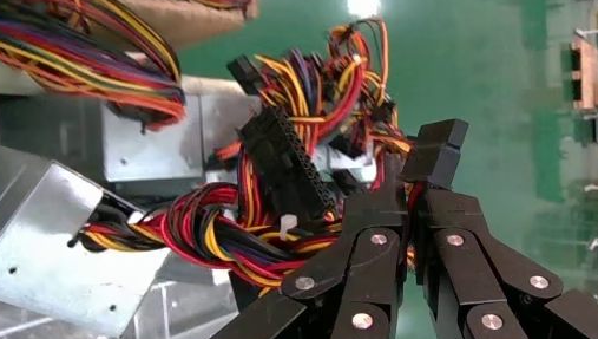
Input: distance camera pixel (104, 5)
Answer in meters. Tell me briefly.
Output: The depth of pixel (104, 5) is 0.330 meters.
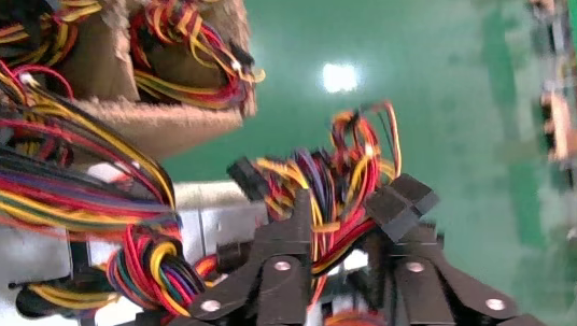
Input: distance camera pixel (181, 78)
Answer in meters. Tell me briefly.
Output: The depth of pixel (181, 78) is 0.413 meters.
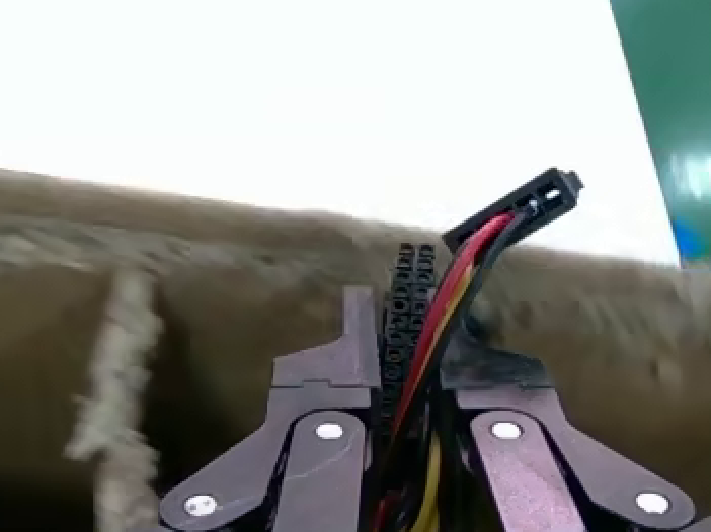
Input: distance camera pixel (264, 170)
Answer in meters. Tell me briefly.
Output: The depth of pixel (264, 170) is 0.558 meters.
